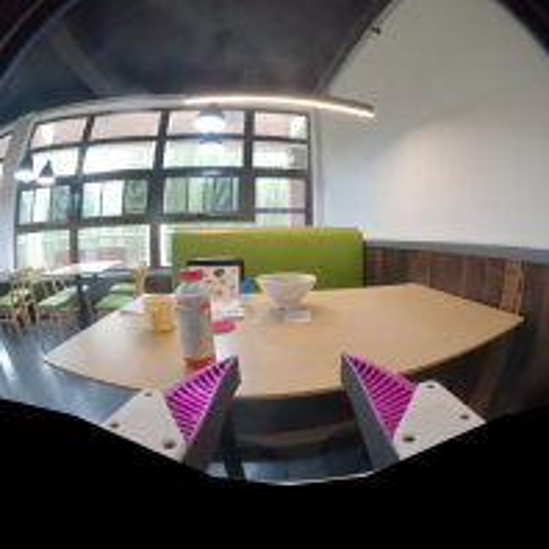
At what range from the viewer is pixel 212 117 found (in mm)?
1707

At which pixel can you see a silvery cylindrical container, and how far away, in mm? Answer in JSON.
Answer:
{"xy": [195, 320], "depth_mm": 394}

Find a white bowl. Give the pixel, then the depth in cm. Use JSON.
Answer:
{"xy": [286, 289], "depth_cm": 74.8}

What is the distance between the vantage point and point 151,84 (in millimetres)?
2038

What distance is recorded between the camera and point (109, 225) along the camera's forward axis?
2585 mm

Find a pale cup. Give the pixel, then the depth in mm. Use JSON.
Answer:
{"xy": [162, 309], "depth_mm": 585}

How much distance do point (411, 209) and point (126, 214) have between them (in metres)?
3.11

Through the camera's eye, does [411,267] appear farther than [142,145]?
No

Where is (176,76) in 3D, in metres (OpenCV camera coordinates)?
(-1.290, -2.428, 2.016)

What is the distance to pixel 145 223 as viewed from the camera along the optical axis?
2.74 m

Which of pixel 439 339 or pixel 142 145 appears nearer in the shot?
pixel 439 339

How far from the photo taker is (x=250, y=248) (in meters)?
1.50

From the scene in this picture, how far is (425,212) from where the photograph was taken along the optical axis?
110.1 centimetres

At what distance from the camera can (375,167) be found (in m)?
1.55

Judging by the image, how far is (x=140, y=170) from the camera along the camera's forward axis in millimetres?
2602

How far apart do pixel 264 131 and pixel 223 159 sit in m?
0.72

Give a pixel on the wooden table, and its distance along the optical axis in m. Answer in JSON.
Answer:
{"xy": [367, 339], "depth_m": 0.521}

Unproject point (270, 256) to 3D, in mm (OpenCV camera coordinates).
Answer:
(-27, -112, 1515)

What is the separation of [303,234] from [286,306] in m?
0.84

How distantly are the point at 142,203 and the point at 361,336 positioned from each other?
10.045 ft

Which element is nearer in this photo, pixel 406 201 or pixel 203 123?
pixel 406 201
